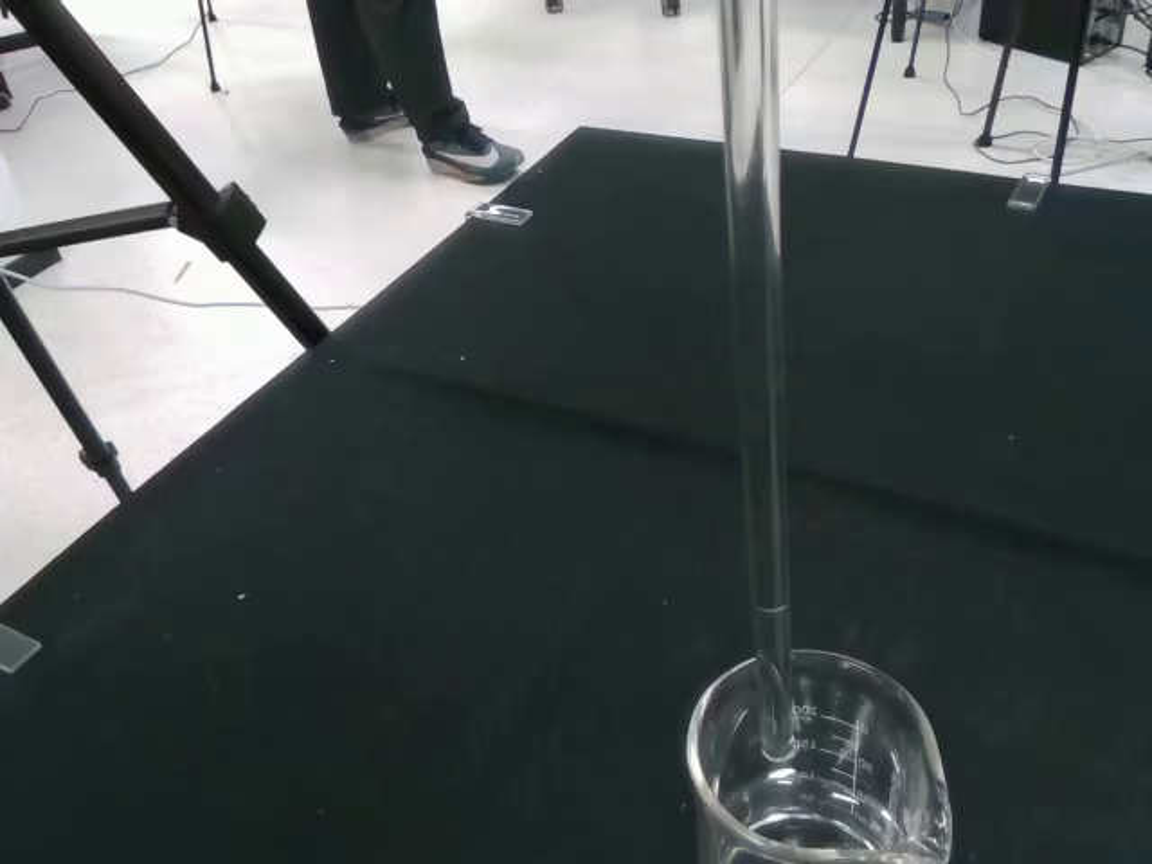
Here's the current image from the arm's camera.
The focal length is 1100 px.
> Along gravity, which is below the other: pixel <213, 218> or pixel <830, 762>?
pixel <830, 762>
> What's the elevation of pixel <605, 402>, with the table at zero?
roughly 0.0cm
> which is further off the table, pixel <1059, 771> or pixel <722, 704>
pixel <722, 704>
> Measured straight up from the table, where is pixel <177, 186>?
roughly 9.7cm
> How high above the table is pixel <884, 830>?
roughly 3.6cm
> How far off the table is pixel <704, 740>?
roughly 9.2cm
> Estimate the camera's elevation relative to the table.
roughly 35.8cm
